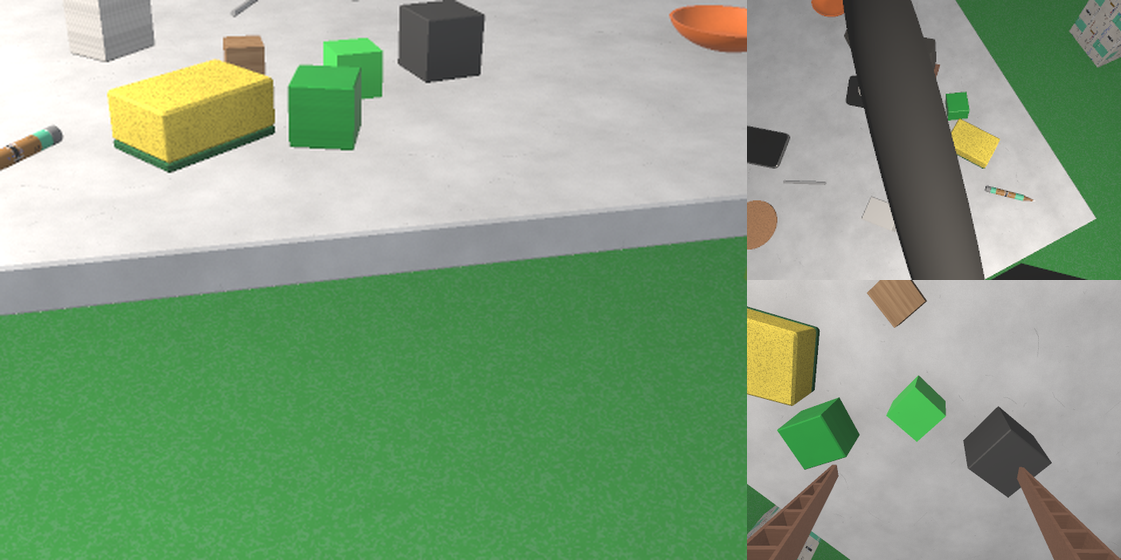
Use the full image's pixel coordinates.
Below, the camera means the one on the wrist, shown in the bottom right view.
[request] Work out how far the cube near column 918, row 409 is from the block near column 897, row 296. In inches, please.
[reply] It's about 3.3in.
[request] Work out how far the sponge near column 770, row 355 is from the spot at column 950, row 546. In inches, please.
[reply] It's about 11.5in.
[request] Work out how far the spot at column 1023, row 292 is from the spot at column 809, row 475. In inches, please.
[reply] It's about 11.0in.
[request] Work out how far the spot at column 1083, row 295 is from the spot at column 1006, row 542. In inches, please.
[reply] It's about 11.1in.
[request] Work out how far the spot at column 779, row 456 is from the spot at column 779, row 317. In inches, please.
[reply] It's about 5.8in.
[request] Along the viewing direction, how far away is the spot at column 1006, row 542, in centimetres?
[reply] That's 32.2cm.
